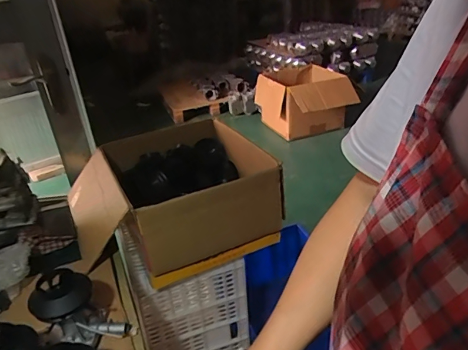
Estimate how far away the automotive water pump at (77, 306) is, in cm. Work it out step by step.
Endpoints: (56, 269), (125, 337)
Actual size ≈ 18.5 cm
Size in pixels = √((125 - 56)² + (337 - 269)²) = 97 px
Focal length ≈ 390 px
Depth = focal length · actual size / size in pixels = 390 · 18.5 / 97 = 74.4 cm
